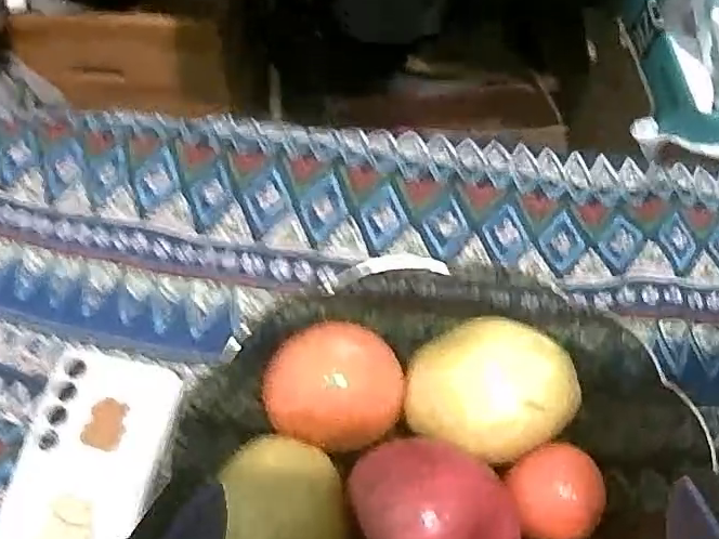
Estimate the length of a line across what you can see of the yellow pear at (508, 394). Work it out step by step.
True size ~ 7.6 cm
Edge pixels: (413, 356), (571, 420)
Apparent size = sqrt((571 - 413)**2 + (420 - 356)**2) = 170 px
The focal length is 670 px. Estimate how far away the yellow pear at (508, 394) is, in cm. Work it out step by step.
Depth = focal length * true size / apparent size = 670 * 7.6 / 170 = 30.0 cm
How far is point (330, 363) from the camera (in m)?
0.282
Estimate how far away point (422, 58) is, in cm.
85.2
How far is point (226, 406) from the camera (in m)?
0.297
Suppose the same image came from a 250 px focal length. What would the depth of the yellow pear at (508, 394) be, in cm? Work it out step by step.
Depth = focal length * true size / apparent size = 250 * 7.6 / 170 = 11.2 cm
